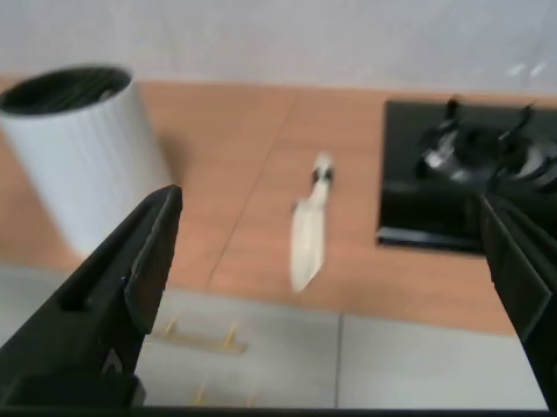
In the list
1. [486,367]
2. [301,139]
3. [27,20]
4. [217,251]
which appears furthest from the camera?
[27,20]

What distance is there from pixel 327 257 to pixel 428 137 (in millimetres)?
320

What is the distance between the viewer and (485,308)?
39.4cm

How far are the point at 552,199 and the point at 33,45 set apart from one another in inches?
47.20

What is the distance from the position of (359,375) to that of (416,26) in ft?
2.204

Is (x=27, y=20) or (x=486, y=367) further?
(x=27, y=20)

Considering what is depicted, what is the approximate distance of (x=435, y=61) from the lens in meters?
0.771

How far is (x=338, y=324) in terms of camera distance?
39.8cm

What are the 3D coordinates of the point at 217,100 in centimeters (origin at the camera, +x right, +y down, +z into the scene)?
(-12.9, -23.1, 81.9)

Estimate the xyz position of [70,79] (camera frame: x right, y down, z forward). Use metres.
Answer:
(-0.251, -0.156, 0.471)

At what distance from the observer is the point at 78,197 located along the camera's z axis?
42.4cm

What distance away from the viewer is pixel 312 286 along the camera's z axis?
0.432 m

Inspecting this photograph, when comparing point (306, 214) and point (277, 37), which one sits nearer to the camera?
point (306, 214)

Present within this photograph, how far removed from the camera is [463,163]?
1.873ft

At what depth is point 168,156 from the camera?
661 mm

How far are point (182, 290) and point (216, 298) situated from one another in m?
0.043

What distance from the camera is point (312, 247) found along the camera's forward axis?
0.462m

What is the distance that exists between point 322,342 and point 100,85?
38.5 cm

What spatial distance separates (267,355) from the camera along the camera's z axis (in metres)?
0.381

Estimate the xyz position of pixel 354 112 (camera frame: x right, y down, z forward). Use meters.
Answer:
(0.149, -0.186, 0.734)

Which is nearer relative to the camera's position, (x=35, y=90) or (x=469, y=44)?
(x=35, y=90)

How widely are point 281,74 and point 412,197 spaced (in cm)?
48.7

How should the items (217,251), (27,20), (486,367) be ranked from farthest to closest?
(27,20), (217,251), (486,367)
